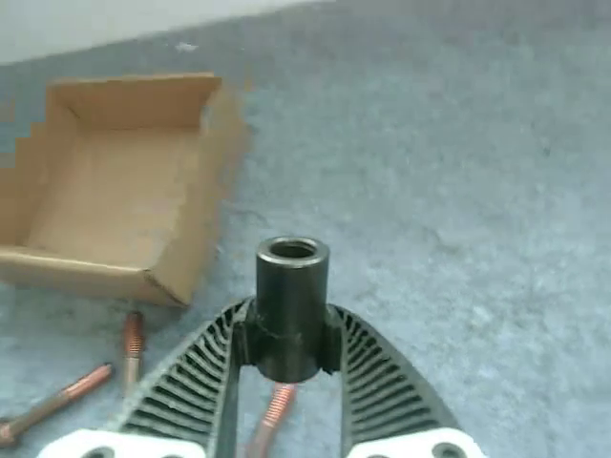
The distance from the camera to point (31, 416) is 24.4 cm.
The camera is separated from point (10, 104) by 42.3 cm.
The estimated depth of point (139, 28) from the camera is 42.5 cm.
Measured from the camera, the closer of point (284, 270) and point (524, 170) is point (284, 270).
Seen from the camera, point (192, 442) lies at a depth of 7.6 cm.
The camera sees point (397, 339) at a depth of 23.1 cm.
